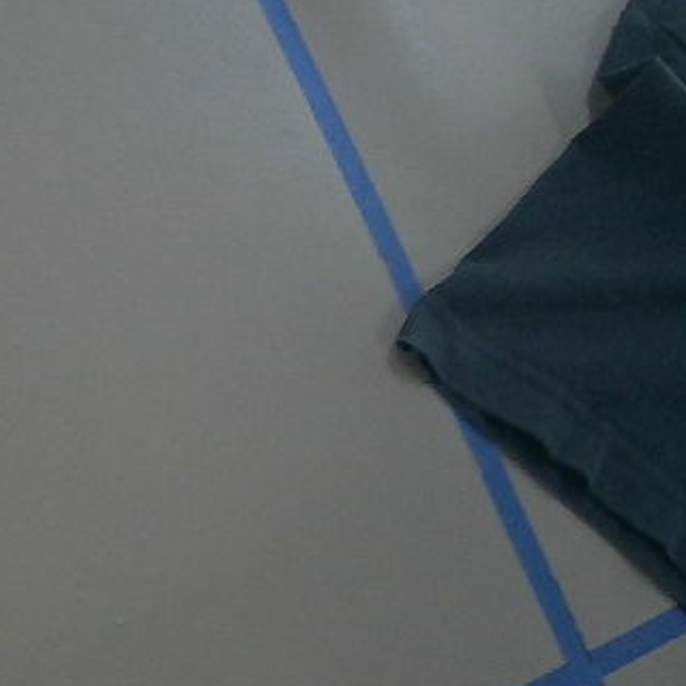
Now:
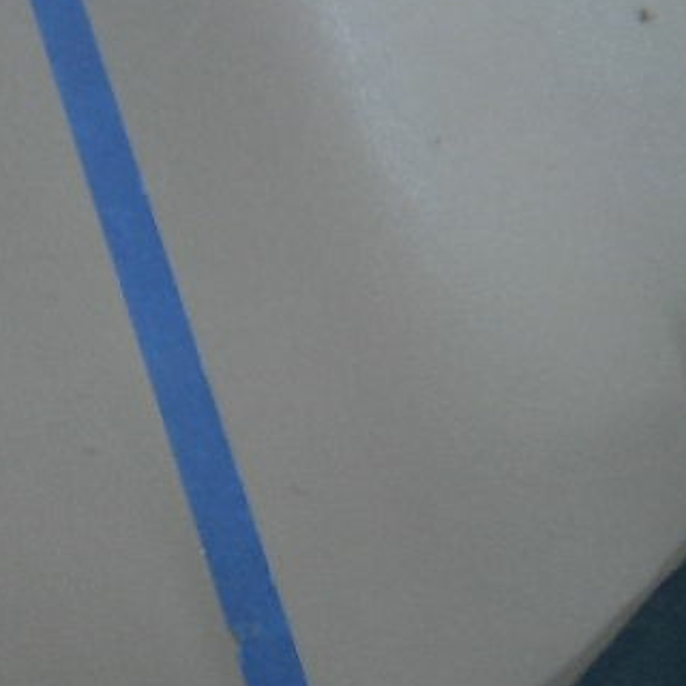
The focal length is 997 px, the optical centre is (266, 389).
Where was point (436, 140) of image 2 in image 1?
out of view
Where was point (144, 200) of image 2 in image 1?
[293, 22]
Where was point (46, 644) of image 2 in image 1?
[280, 206]
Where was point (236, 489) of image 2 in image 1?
[351, 144]
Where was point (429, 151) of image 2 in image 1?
out of view
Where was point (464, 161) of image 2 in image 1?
[435, 1]
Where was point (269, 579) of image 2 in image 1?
[370, 180]
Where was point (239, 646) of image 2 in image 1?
[361, 206]
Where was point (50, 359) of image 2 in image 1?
[262, 92]
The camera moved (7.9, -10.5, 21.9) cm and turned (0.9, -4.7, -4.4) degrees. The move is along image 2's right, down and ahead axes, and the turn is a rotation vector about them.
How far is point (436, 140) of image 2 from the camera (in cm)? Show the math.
Match in image 1: out of view, so can't triangulate
Estimated depth: about 20.2 cm
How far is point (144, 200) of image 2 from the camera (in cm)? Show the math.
Match in image 1: (293, 22)
Lens distortion: small
With the camera's turn undone = (293, 22) rotated by (-0.9, 4.7, 4.4) degrees = (402, 44)
Shift in x = 402 - 144 = 258 px
Pixels from centre = 402 - 266 = 136 px
Depth = (focal length * move right - pixels from centre * move ahead) / shift = (997 * 7.9 - 136 * 21.9) / 258 = (7876.3 - 2978.4) / 258 = 4897.9 / 258 = 19.0 cm
